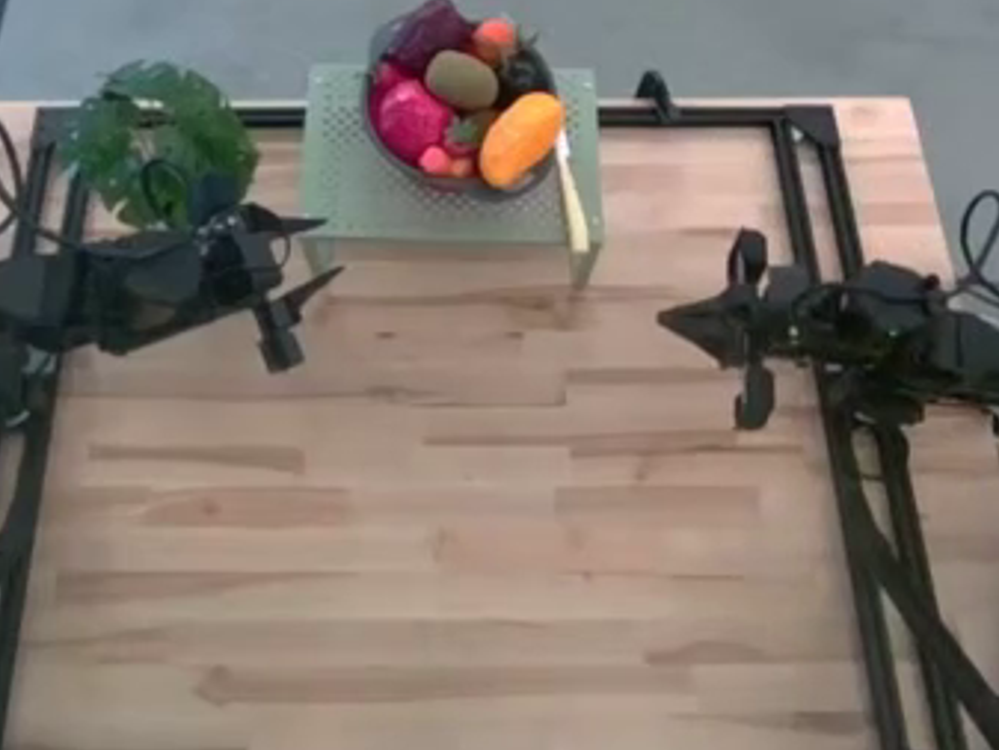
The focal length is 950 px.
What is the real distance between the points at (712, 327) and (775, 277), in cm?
7.8
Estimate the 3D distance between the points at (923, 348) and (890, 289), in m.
0.080
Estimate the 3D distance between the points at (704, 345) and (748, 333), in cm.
4.2
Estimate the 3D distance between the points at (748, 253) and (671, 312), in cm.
9.4
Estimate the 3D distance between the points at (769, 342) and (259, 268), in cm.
46.2
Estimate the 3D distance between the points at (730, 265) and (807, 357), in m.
0.128
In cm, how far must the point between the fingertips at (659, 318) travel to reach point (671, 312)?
1.3
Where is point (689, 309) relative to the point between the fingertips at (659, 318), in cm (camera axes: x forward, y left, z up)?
-0.8, -2.6, 0.9
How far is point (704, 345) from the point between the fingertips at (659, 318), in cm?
4.9
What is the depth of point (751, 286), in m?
0.893
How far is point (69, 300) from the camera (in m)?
0.749
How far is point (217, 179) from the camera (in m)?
0.813
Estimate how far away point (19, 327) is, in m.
0.739
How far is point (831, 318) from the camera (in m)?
0.862
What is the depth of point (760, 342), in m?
0.871
